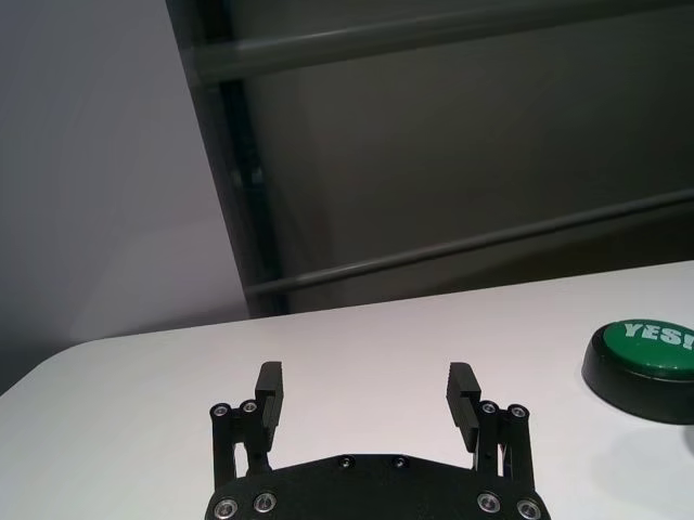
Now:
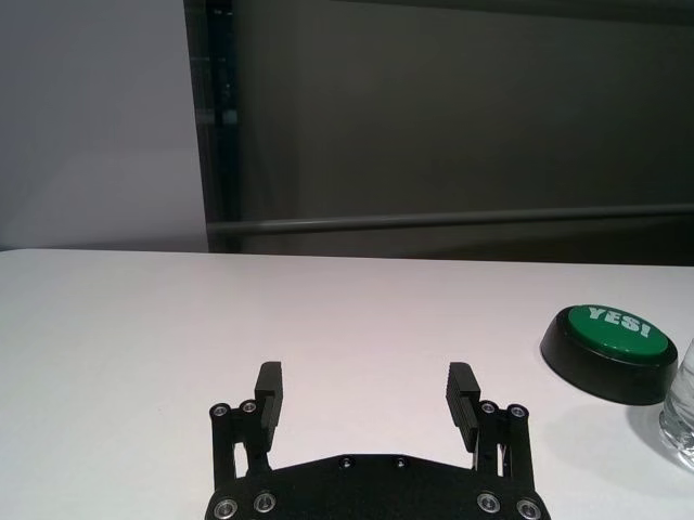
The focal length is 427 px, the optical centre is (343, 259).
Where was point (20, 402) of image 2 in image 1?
[44, 493]
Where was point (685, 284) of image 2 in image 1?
out of view
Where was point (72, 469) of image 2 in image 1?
out of view
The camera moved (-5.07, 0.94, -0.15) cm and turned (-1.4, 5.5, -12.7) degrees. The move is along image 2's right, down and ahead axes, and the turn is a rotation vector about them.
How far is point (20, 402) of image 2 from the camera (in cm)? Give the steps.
Match in image 1: (44, 493)
Lens distortion: small
With the camera's turn undone = (44, 493) rotated by (1.4, -5.5, 12.7) degrees = (-65, 418)
Disparity in x = -65 − 20 = -85 px
Pixels from centre = -65 − 343 = -408 px
Depth = (focal length × move right − pixels from centre × move ahead) ÷ disparity = (427 × (-5.07) − (-408) × (-0.15)) ÷ (-85) = (-2164.89 − 61.2) ÷ (-85) = -2226.09 ÷ (-85) = 26.2 cm
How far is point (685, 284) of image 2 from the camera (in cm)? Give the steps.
Match in image 1: out of view, so can't triangulate
Estimated depth ≈ 44.5 cm
